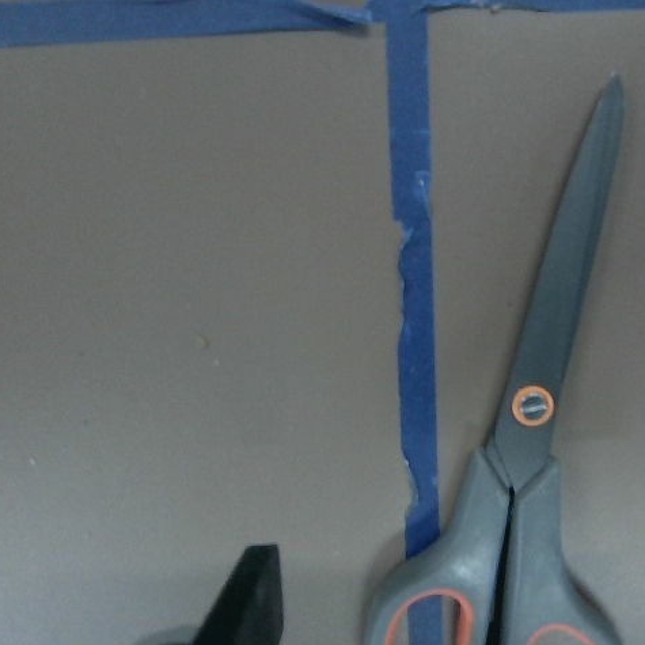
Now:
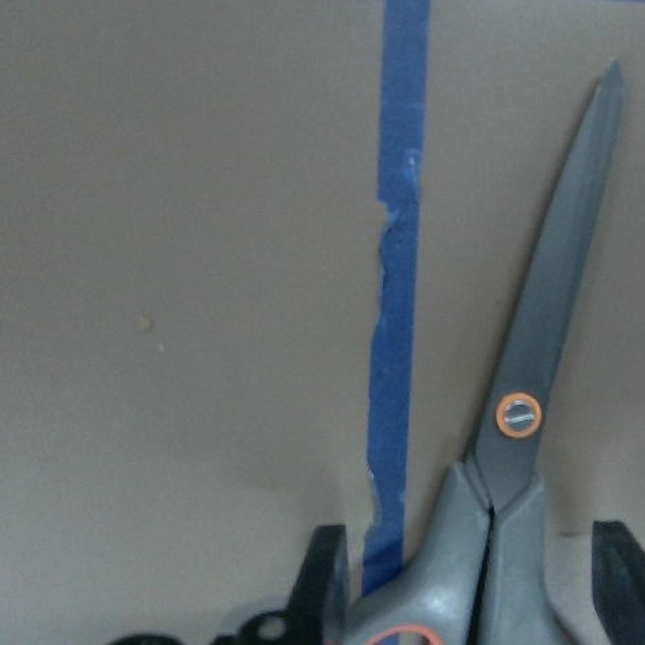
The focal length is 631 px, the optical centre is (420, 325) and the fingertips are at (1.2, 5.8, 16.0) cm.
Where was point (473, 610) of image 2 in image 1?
[497, 577]
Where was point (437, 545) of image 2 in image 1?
[463, 520]
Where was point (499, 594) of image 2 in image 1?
[519, 563]
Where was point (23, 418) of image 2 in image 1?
[109, 428]
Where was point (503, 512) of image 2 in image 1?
[522, 491]
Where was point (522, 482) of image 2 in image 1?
[538, 465]
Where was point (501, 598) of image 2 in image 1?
[522, 566]
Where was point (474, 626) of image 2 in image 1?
[499, 591]
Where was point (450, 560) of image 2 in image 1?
[475, 533]
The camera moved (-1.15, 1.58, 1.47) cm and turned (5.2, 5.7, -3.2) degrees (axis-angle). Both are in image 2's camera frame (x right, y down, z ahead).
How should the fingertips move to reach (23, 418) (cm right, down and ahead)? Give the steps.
Same point in image 1: (109, 428)
Lens distortion: small
Without the rotation = (109, 428) rotated by (-5.2, -5.7, 3.2) degrees = (12, 475)
Shift in y = 475 - 418 = 57 px
Pixels from centre = 475 - 325 = 150 px
Depth = (focal length * move down - pixels from centre * move ahead) / shift = (631 * 1.58 - 150 * 1.47) / 57 = (996.98 - 220.5) / 57 = 776.48 / 57 = 13.6 cm
Right of the camera = (x - centre x) * depth / focal length = (23 - 420) * 13.6 / 631 = -8.6 cm
Down from the camera = (y - centre y) * depth / focal length = (418 - 325) * 13.6 / 631 = 2.0 cm
Offset = (right, down, depth) - fingertips = (-8.6, 2.0, 13.6) - (1.2, 5.8, 16.0) = (-9.8, -3.8, -2.4) cm
Would closing now pinch that exact spot? no
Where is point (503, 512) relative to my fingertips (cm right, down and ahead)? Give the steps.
Same point in image 1: (522, 491)
Lens distortion: small
Without the rotation = (522, 491) rotated by (-5.2, -5.7, 3.2) degrees = (449, 556)
Shift in x = 449 - 503 = -54 px
Pixels from centre = 449 - 420 = 29 px
Depth = (focal length * move right - pixels from centre * move ahead) / shift = (631 * (-1.15) - 29 * 1.47) / (-54) = (-725.65 - 42.63) / (-54) = -768.28 / (-54) = 14.2 cm
Right of the camera = (x - centre x) * depth / focal length = (503 - 420) * 14.2 / 631 = 1.9 cm
Down from the camera = (y - centre y) * depth / focal length = (512 - 325) * 14.2 / 631 = 4.2 cm
Offset = (right, down, depth) - fingertips = (1.9, 4.2, 14.2) - (1.2, 5.8, 16.0) = (0.7, -1.6, -1.8) cm
Would closing now pinch that exact spot? maybe
